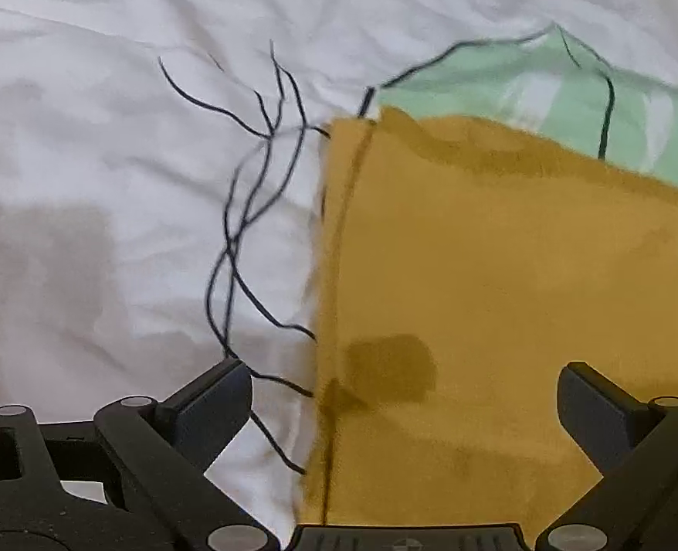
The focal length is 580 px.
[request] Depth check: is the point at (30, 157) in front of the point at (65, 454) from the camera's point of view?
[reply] No
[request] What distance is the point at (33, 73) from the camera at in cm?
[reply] 24.1 cm
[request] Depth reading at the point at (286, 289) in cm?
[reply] 21.1 cm
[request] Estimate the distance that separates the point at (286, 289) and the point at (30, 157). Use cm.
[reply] 12.6 cm
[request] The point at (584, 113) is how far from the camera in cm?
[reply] 26.1 cm
